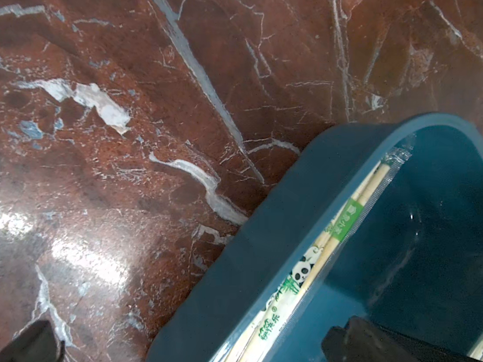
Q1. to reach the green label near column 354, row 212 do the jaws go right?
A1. Yep

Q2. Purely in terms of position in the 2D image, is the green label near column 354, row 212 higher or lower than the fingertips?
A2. Higher

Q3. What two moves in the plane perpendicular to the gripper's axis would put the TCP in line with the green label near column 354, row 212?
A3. 0.103m to the right, 0.025m down

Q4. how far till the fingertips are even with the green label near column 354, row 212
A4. 0.100m

